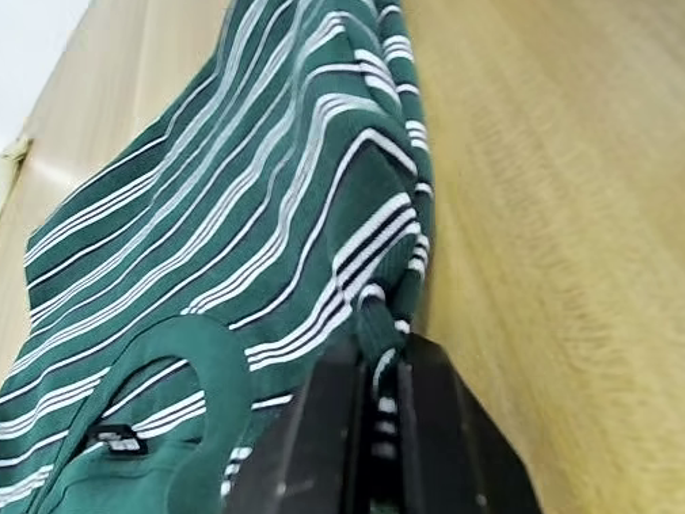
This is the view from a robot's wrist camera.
Question: Please tell me the depth of the small black label at column 124, row 441 as seen from the camera. Use cm.
Answer: ~15.5cm

Question: What's the distance to the surface at column 349, row 440 from the camera position? Use cm.
Answer: ~6.2cm

Question: What's the distance from my viewpoint to the surface at column 373, row 105? Use cm.
Answer: ~12.2cm

Question: how far between the small black label at column 124, row 441 and the surface at column 589, row 491
Use cm.
Answer: ~15.4cm

Question: The surface at column 589, row 491 and the surface at column 502, row 347: which is further from the camera?
Answer: The surface at column 502, row 347

Question: How far into the scene is the surface at column 536, row 300, counting from the camera? Use cm.
Answer: ~9.6cm

Question: Compute the depth of the surface at column 613, row 77 in camera coordinates. Use cm.
Answer: ~10.6cm

Question: Can you measure the surface at column 349, row 440 to the surface at column 581, row 275? Use cm.
Answer: ~6.7cm

